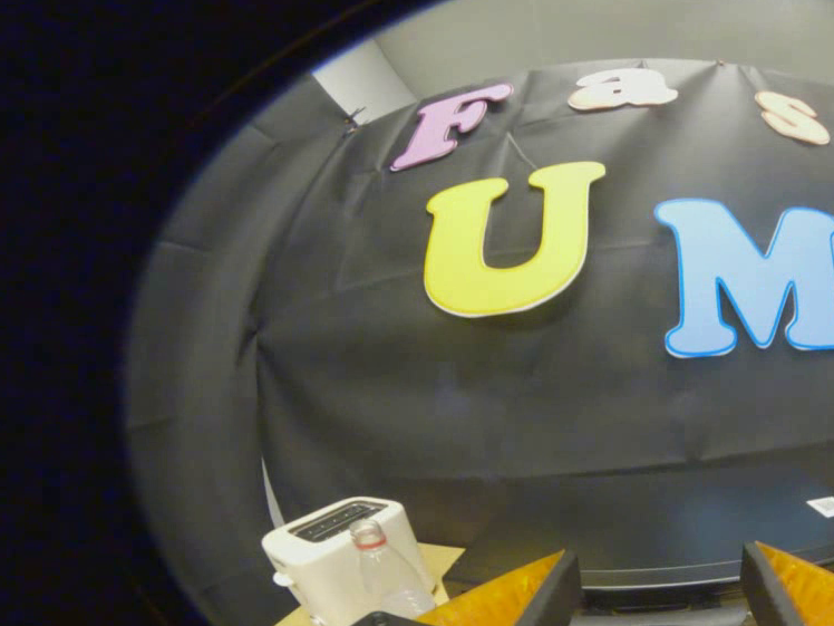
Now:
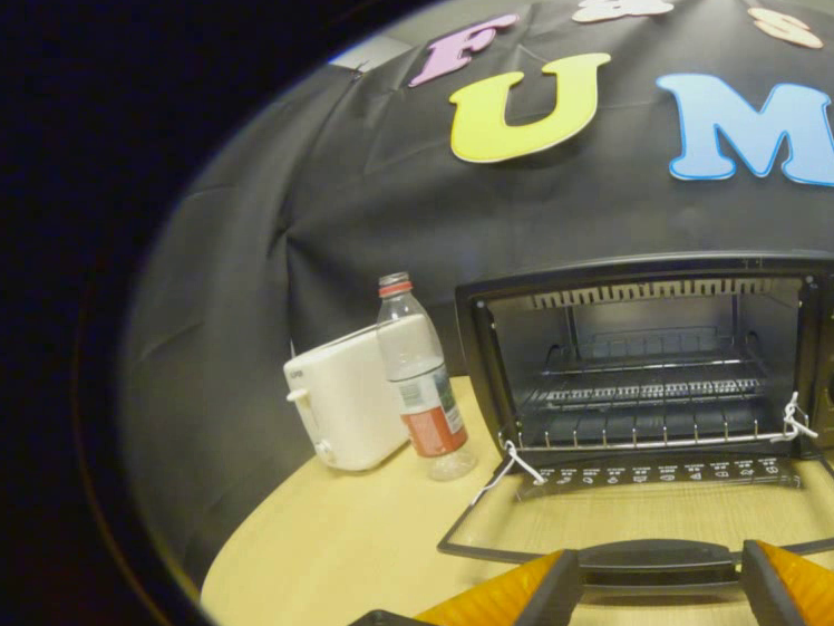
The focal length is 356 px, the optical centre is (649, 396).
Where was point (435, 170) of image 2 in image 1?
[409, 309]
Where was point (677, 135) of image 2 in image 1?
[675, 293]
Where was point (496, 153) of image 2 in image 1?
[474, 305]
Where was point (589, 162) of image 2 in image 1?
[577, 323]
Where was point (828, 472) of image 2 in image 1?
out of view
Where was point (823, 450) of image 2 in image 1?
out of view
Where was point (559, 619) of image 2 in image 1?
on the gripper
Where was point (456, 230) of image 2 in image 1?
[431, 394]
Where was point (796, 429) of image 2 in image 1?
out of view
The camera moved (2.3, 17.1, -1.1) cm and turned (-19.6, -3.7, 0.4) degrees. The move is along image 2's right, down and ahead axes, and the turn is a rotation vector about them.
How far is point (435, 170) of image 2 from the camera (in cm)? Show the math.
Match in image 1: (409, 309)
Lens distortion: too large to triangulate
Depth ≈ 46.8 cm
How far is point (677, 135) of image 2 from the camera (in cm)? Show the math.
Match in image 1: (675, 293)
Lens distortion: too large to triangulate
Depth ≈ 47.4 cm
